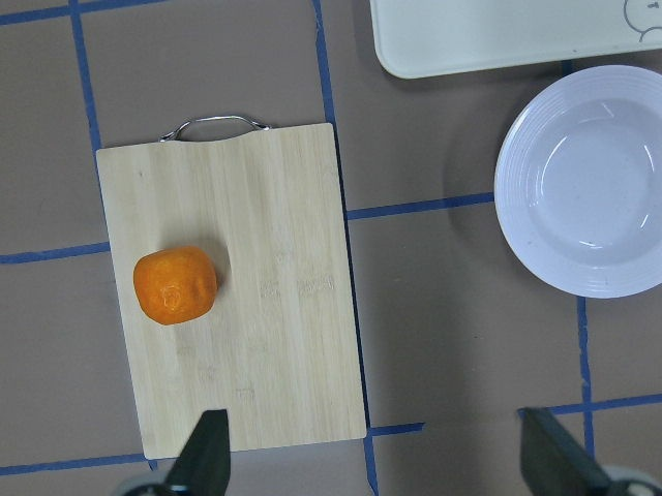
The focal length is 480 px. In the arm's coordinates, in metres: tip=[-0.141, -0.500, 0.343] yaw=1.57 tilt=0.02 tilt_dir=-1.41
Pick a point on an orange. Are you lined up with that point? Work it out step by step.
Orange: pixel (176, 284)
Going straight down, the gripper lands at: (351, 270)
Gap right in the image ≈ -0.160 m
Gap up in the image ≈ -0.002 m
Image right, in the arm's axes = (cos(yaw), sin(yaw)) = (cos(1.57), sin(1.57)) = (0.001, 1.000)
Image up, in the arm's axes = (-sin(yaw), cos(yaw)) = (-1.000, 0.001)
Move = gap right × image right + gap up × image up = -0.160 × (0.001, 1.000) + (-0.002) × (-1.000, 0.001) = (0.002, -0.160) m
New position = tip + move = (-0.141, -0.500) + (0.002, -0.160) = (-0.139, -0.660) m
Length of the move = √(0.002² + (-0.160)²) = 0.160 m
Lined up (within 0.02 m)? 0.160 ≥ 0.02, so no
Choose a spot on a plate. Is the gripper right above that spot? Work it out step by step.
Plate: pixel (577, 181)
Going straight down, the gripper lands at: (351, 270)
Gap right in the image ≈ 0.229 m
Gap up in the image ≈ 0.090 m
Image right, in the arm's axes = (cos(yaw), sin(yaw)) = (cos(1.57), sin(1.57)) = (0.001, 1.000)
Image up, in the arm's axes = (-sin(yaw), cos(yaw)) = (-1.000, 0.001)
Move = gap right × image right + gap up × image up = 0.229 × (0.001, 1.000) + 0.090 × (-1.000, 0.001) = (-0.090, 0.229) m
New position = tip + move = (-0.141, -0.500) + (-0.090, 0.229) = (-0.231, -0.271) m
Length of the move = √((-0.090)² + 0.229²) = 0.246 m
Lined up (within 0.02 m)? 0.246 ≥ 0.02, so no
